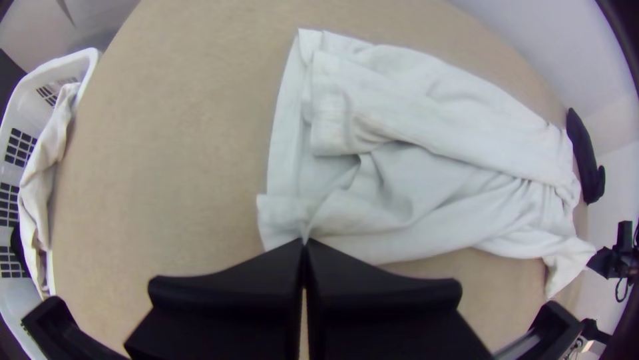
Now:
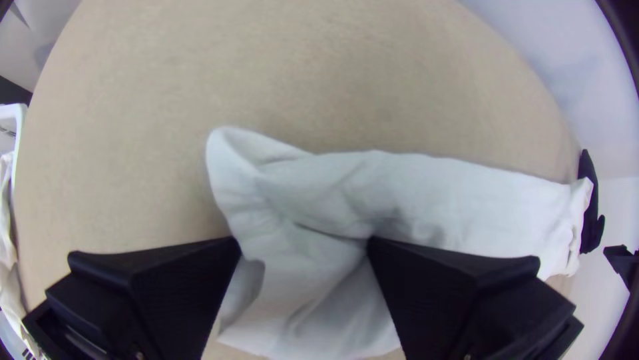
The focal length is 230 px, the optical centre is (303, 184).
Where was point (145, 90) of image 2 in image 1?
[250, 29]
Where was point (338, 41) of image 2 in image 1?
[348, 16]
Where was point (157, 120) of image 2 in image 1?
[260, 40]
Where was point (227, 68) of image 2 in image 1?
[296, 24]
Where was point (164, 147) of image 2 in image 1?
[265, 51]
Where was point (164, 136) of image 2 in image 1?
[265, 46]
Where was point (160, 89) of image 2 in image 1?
[260, 29]
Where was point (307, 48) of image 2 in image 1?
[333, 19]
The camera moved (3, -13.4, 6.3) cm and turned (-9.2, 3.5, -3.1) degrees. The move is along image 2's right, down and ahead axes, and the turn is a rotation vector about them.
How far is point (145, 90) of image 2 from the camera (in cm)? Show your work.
Match in image 1: (250, 29)
Lens distortion: too large to triangulate
Depth by eye ≈ 9.4 cm
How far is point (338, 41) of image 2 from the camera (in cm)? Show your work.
Match in image 1: (348, 16)
Lens distortion: too large to triangulate
Depth by eye ≈ 11.4 cm
